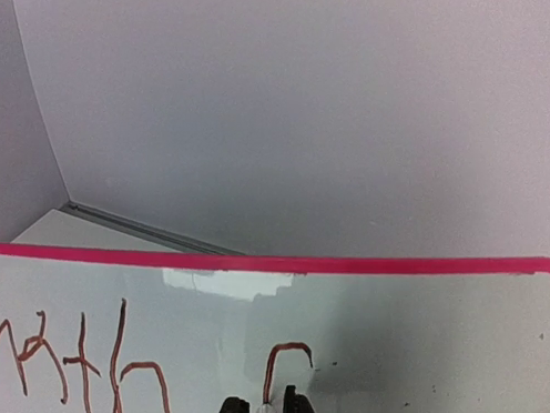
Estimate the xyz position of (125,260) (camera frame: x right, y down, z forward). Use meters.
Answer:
(-0.059, 0.021, 0.143)

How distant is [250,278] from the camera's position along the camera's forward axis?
0.137 metres

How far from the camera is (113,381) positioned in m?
0.145

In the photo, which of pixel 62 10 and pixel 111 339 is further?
pixel 62 10

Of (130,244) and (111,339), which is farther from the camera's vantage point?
(130,244)

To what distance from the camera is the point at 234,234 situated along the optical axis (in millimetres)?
576

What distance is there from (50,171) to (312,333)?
0.736m

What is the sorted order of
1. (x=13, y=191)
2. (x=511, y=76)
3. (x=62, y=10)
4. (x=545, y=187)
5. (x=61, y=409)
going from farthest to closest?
(x=13, y=191), (x=62, y=10), (x=545, y=187), (x=511, y=76), (x=61, y=409)

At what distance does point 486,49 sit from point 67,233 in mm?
686

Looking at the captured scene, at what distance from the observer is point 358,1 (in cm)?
32.6

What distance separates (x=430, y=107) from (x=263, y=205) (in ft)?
0.850

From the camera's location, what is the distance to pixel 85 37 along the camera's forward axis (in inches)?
19.18

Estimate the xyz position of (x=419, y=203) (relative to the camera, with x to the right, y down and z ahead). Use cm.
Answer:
(16.5, -0.4, 41.5)

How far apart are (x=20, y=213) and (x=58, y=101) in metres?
0.231

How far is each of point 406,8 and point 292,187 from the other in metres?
0.256

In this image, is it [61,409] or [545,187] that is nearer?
[61,409]

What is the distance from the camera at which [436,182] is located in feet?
1.286

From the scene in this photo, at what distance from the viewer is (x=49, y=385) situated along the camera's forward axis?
5.89 inches

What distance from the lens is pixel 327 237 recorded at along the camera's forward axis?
50.2cm

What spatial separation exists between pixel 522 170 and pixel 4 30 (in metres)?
0.806

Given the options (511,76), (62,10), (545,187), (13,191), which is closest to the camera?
(511,76)

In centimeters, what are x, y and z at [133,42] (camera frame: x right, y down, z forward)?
(-18.9, -22.2, 46.1)

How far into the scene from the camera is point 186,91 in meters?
0.469
